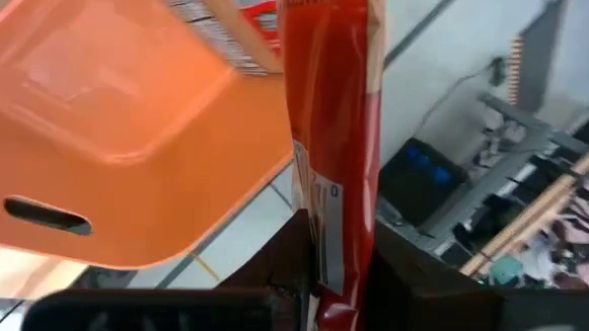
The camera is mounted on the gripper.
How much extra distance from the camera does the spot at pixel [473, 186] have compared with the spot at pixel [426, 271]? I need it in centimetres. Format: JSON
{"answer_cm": 218.2}
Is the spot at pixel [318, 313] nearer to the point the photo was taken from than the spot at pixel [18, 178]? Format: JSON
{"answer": true}
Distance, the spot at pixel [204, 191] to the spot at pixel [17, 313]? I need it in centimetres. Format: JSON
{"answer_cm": 30.8}
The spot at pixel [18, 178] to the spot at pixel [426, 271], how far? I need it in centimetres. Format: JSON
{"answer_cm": 28.5}
